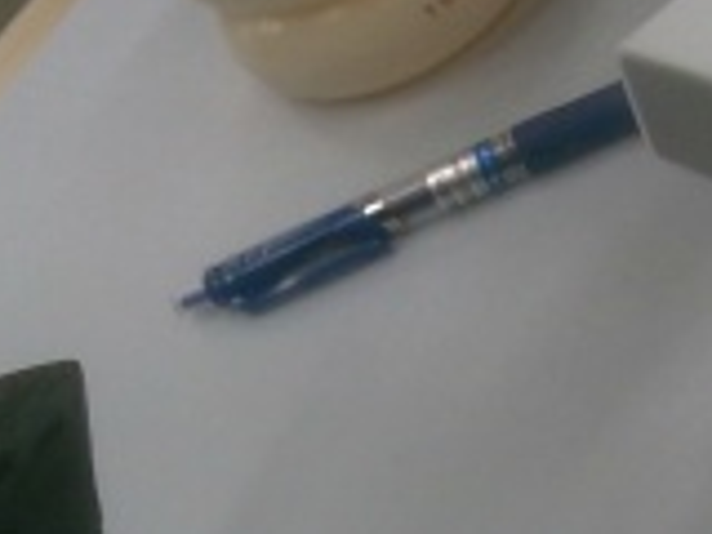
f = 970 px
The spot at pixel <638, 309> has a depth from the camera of 19 centimetres.
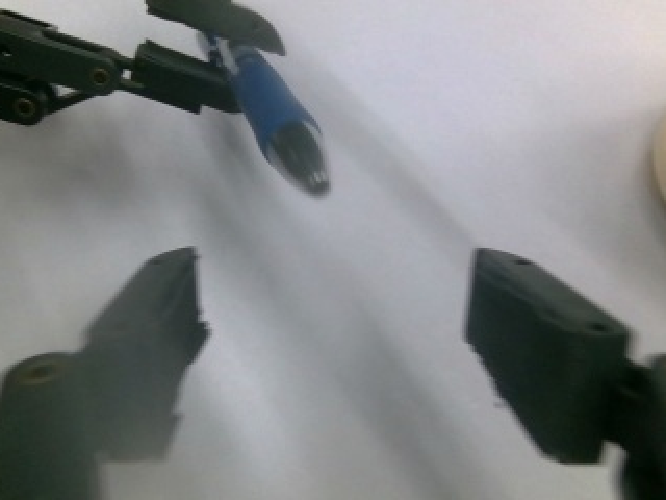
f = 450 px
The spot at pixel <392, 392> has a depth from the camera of 15 centimetres.
